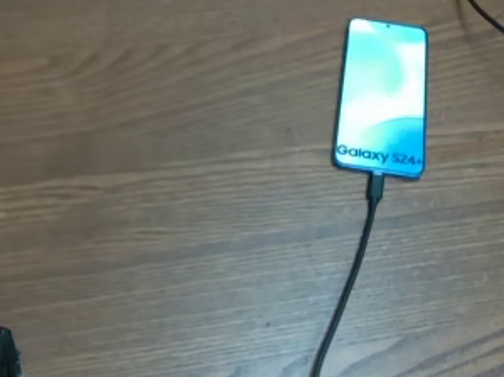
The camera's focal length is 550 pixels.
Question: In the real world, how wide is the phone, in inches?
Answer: 3.0 inches

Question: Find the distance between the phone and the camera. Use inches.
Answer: 18.0 inches

